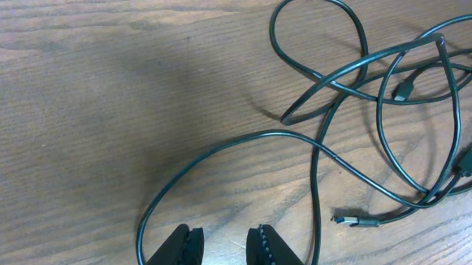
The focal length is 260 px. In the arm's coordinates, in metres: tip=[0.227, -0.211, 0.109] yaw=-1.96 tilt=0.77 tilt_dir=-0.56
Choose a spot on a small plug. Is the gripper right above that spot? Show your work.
Small plug: pixel (469, 163)
Where the gripper would land: (200, 233)
Offset right in the image ~ 0.255 m
Offset up in the image ~ 0.064 m
Image right, in the arm's axes = (cos(yaw), sin(yaw)) = (cos(-1.96), sin(-1.96)) = (-0.379, -0.925)
Image up, in the arm's axes = (-sin(yaw), cos(yaw)) = (0.925, -0.379)
Move = offset right * image right + offset up * image up = 0.255 * (-0.379, -0.925) + 0.064 * (0.925, -0.379) = (-0.037, -0.260) m
Target = tip + move = (0.227, -0.211) + (-0.037, -0.260) = (0.190, -0.471) m
Distance to move = sqrt((-0.037)**2 + (-0.260)**2) = 0.263 m
Lined up (within 0.02 m)? 0.263 >= 0.02, so no
